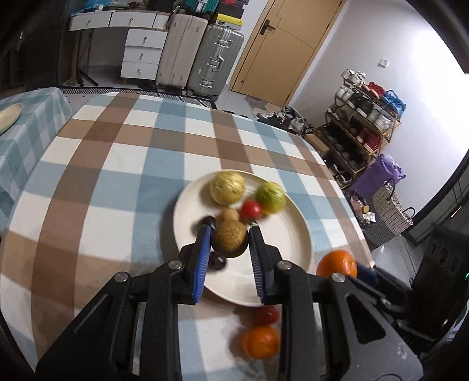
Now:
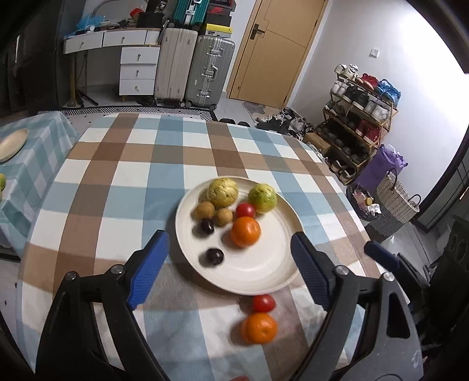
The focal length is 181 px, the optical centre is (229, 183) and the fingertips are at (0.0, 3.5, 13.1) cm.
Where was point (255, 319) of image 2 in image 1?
[258, 333]
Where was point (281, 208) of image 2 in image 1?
[288, 210]
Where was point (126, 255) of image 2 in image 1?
[115, 252]
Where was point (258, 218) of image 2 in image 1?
[263, 220]
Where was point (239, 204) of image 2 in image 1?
[244, 202]
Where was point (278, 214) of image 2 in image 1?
[284, 217]
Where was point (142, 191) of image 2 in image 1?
[136, 178]
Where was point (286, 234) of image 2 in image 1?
[292, 240]
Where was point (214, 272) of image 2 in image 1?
[215, 279]
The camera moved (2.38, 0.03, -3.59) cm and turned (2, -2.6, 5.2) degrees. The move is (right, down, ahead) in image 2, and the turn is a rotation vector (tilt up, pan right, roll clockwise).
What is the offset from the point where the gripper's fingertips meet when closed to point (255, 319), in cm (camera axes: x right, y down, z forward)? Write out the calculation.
Same point in image 1: (258, 333)
Lens distortion: too large to triangulate
Depth by eye ≈ 17.8 cm
Right of the camera ≈ 3.2 cm
Down from the camera ≈ 17.2 cm
Offset = (right, down, depth) - fingertips = (3.2, 17.2, 17.8) - (0.0, 3.5, 13.1) = (3.2, 13.7, 4.7) cm
Between the fingers? no
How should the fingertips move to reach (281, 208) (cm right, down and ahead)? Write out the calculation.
Same point in image 1: (288, 210)
Lens distortion: small
Corrected for the turn = (288, 210) rotated by (-2, 2.6, -5.2) degrees = (300, 211)
Parallax in x = 300 - 281 = 19 px
Pixels from centre = 300 - 229 = 71 px
Depth = (focal length · move right - pixels from centre · move ahead) / parallax = (181 · 2.38 - 71 · (-3.59)) / 19 = (430.78 - (-254.89)) / 19 = 685.67 / 19 = 36.1 cm
Right of the camera ≈ 10.6 cm
Down from the camera ≈ 5.0 cm
Offset = (right, down, depth) - fingertips = (10.6, 5.0, 36.1) - (0.0, 3.5, 13.1) = (10.6, 1.5, 23.0) cm
Between the fingers? no
